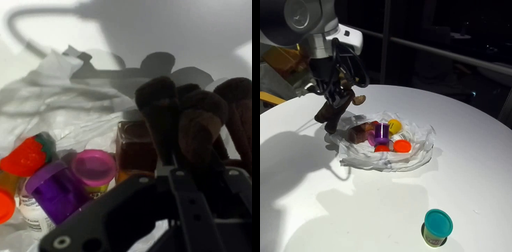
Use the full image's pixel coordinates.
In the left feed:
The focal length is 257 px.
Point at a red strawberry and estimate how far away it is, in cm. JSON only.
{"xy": [27, 156], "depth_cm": 26.0}
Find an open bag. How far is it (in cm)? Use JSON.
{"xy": [50, 91], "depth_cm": 23.4}
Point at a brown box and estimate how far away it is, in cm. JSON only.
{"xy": [134, 146], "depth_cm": 26.8}
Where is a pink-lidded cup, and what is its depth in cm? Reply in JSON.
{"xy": [93, 168], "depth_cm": 28.6}
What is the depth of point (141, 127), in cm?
28.5
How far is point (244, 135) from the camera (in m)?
0.166
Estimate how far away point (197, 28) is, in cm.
26.1
